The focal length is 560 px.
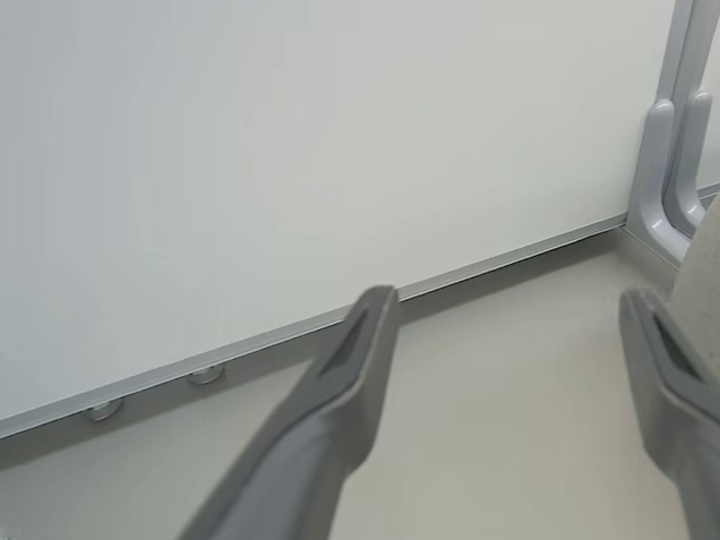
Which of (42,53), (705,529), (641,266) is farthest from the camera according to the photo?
(641,266)

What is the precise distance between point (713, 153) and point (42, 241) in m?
0.777

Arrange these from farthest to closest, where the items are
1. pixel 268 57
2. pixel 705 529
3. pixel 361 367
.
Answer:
1. pixel 268 57
2. pixel 361 367
3. pixel 705 529

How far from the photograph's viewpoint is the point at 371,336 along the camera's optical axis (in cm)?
9.7

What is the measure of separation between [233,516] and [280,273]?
49.5 cm

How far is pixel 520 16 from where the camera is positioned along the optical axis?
1.600 ft

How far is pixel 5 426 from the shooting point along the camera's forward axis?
1.810 ft

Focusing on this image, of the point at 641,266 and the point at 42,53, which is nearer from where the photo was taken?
the point at 42,53

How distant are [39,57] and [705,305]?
50.7 cm

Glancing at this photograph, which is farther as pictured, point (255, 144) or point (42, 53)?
point (255, 144)

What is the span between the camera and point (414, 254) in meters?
0.604

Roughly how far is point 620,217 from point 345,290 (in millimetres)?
388

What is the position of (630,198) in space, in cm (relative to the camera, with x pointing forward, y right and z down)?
(67.7, 35.4, -9.7)

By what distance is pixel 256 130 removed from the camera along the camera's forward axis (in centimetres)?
47.3

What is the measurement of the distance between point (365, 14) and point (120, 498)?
48.2 cm

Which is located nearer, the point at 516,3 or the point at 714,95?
the point at 516,3

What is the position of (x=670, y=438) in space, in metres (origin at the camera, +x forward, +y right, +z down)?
(0.073, 0.045, 0.025)

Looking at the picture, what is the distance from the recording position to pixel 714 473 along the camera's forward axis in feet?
0.198

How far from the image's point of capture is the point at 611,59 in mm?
547

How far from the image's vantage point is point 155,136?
0.452 metres

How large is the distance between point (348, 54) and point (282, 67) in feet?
0.175

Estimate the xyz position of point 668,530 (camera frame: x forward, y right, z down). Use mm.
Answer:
(442, 271, 235)

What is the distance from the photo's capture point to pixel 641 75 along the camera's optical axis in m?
0.574
